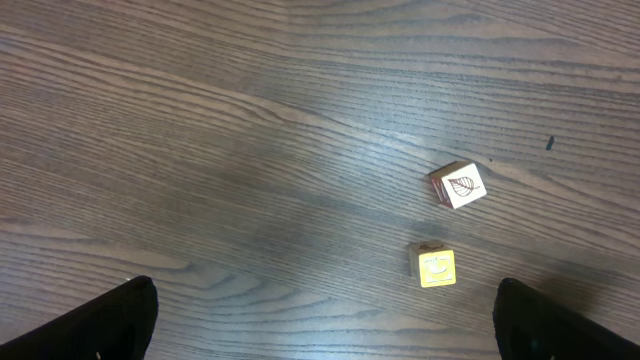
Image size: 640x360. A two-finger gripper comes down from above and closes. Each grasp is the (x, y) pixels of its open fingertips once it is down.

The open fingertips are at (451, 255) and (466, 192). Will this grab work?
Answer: No

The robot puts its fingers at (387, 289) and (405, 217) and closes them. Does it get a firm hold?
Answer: No

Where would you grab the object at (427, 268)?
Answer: [[399, 263], [455, 255]]

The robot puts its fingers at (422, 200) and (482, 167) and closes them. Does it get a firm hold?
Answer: Yes

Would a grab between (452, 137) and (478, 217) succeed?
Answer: Yes

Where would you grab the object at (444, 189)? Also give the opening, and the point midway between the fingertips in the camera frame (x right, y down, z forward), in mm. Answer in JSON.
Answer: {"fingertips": [[416, 205], [488, 161]], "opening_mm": 75, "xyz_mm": [118, 2, 291]}

